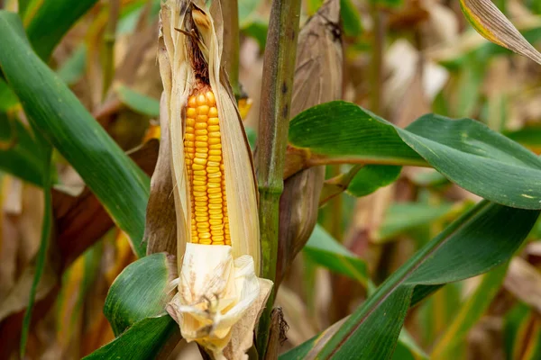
Prompt: Range to the corn cob in centimeters?
Response: 95.0 cm

